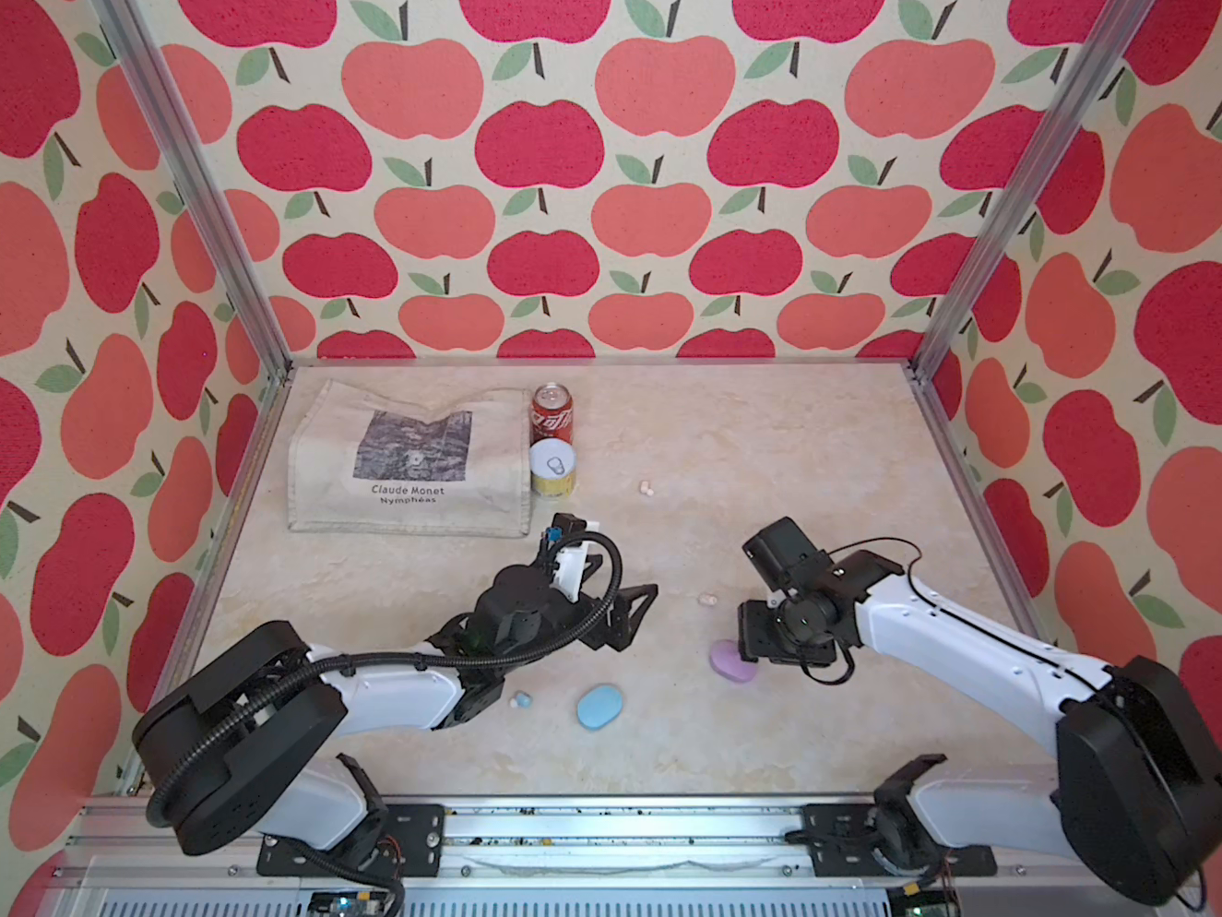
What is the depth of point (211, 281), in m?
1.092
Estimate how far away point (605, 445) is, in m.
1.123
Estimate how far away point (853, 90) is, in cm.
92.4
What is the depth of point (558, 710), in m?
0.848
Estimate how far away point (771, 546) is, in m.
0.713
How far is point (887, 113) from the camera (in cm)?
94.0
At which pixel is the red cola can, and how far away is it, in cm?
(553, 404), 104.3 cm
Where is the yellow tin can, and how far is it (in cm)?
(551, 461), 102.4 cm
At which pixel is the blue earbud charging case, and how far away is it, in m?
(600, 705), 0.836 m
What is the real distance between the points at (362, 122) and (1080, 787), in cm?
104.1
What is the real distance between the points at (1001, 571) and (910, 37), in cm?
75.3
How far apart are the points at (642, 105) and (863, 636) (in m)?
0.739
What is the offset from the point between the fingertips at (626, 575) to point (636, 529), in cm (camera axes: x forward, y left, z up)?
19.3, -3.3, 2.6
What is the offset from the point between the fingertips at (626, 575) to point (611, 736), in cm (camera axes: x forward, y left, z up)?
-0.3, 1.8, -19.7
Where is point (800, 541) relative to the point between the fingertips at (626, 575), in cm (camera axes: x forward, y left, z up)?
-12.3, -17.1, 6.3
